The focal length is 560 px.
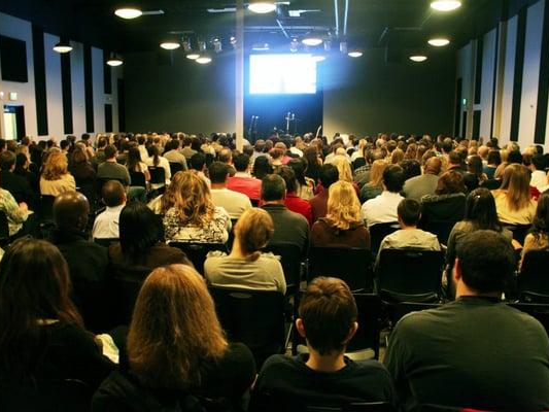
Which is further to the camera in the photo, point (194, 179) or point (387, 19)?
point (387, 19)

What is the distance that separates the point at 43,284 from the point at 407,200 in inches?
108

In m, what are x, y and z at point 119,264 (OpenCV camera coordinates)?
(-0.87, 0.33, 3.13)

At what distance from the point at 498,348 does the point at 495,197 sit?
349 centimetres

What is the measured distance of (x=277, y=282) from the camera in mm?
3278

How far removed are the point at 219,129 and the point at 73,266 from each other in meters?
19.4

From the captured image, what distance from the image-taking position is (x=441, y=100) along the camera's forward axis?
21.0 m

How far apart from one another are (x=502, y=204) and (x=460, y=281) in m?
3.21

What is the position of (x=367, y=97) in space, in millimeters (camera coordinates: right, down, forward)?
(3521, -4129, 21186)

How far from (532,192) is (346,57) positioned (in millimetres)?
15695

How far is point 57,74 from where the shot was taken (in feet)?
50.6

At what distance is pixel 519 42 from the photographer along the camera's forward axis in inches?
493

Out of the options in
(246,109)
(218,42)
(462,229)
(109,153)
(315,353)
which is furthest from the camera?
(246,109)

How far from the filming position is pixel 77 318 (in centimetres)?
218

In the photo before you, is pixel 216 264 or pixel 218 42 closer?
pixel 216 264

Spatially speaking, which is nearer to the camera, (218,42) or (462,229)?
(462,229)

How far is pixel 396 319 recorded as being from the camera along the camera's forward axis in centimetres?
360

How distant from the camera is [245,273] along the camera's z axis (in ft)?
10.7

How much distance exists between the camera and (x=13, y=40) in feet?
42.6

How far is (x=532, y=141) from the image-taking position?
11.6m

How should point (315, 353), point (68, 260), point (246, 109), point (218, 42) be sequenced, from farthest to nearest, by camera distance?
point (246, 109), point (218, 42), point (68, 260), point (315, 353)

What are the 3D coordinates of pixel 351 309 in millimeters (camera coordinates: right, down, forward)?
(273, 365, 1968)

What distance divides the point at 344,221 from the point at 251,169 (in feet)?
13.0
